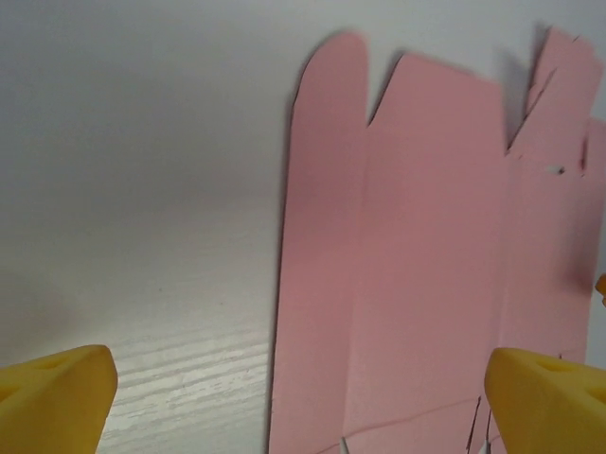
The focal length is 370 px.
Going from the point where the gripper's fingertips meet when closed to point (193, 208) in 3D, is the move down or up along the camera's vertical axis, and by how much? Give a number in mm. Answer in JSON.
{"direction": "up", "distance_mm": 41}

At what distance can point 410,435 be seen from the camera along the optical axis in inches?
8.26

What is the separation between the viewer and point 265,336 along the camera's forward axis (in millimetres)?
146

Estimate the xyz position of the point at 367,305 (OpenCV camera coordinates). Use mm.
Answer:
(33, 38, 179)

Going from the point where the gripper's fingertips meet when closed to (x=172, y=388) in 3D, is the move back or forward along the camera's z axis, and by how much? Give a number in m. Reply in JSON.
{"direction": "forward", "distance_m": 0.031}

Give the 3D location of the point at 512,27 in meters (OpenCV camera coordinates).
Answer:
(0.136, -0.127, 0.234)

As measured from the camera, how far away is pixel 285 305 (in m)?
0.150

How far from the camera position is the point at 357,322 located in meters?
0.176

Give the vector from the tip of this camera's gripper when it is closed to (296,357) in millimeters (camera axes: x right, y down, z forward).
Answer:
(-3, 20, 62)

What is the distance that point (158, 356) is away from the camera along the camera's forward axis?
12.1 cm

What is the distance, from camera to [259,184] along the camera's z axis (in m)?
0.137

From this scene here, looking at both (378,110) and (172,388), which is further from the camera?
(378,110)

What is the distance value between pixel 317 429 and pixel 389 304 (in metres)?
0.068

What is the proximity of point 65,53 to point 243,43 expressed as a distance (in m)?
0.055

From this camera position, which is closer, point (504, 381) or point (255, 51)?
point (504, 381)

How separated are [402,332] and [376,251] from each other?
52mm

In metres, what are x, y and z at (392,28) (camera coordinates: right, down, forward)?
(0.043, -0.091, 0.169)

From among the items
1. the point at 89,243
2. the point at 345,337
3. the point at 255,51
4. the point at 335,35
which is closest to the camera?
the point at 89,243

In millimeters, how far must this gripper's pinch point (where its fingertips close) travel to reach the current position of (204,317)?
50

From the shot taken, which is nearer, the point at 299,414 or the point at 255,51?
the point at 255,51

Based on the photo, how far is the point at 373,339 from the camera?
0.604 feet

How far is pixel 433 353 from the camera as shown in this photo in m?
0.216

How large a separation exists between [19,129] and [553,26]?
33.0cm

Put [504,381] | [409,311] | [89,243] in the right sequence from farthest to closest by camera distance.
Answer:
[409,311] > [89,243] > [504,381]

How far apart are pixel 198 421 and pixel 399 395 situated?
0.115m

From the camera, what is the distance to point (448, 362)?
0.227m

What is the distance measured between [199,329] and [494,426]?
0.246m
